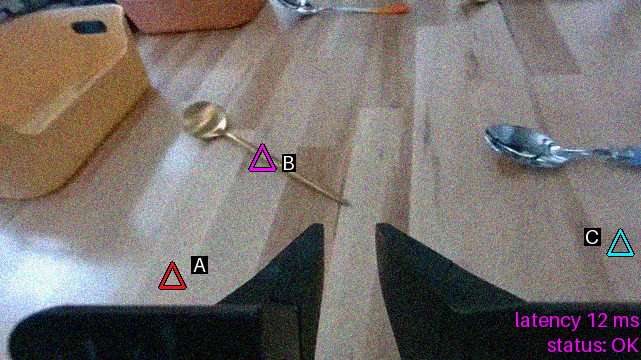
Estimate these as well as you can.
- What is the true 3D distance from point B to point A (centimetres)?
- 10.8 centimeters
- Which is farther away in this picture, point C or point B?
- point B
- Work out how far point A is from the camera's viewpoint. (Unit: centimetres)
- 20.3 centimeters
